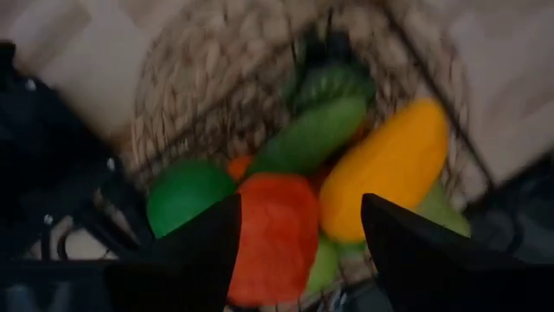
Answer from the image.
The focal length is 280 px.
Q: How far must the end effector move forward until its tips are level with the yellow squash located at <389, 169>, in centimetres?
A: Around 6.8 centimetres.
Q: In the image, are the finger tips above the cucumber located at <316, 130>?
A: No.
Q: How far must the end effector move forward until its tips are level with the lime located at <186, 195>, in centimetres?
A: Around 7.1 centimetres.
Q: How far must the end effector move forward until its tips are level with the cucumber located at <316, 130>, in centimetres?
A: Around 8.6 centimetres.
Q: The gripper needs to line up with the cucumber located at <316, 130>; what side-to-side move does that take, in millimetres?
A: 15 millimetres to the right.
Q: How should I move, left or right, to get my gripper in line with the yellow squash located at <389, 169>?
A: Right.
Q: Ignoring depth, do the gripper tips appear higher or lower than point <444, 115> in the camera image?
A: Lower.
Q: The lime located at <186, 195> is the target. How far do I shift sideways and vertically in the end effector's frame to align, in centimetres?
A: 7.2 centimetres to the left; 3.2 centimetres down.
